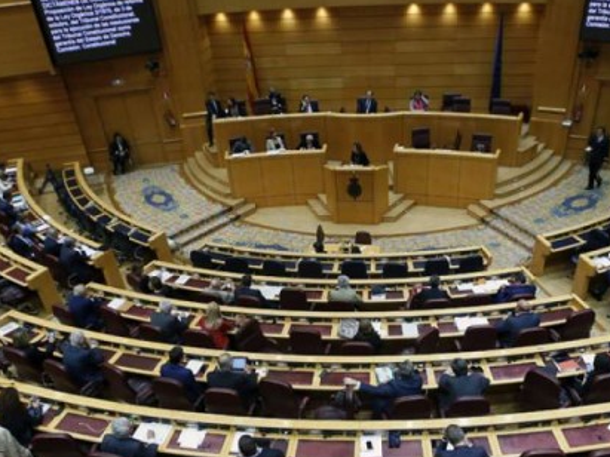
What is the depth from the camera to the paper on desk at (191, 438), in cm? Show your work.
Edge pixels: (177, 438), (205, 438)
Actual span across the line of sight ≈ 31.0 cm
Span in pixels = 205 - 177 = 28 px
Focal length ≈ 550 px
Depth = focal length × actual span / span in pixels = 550 × 31.0 / 28 = 608.9 cm
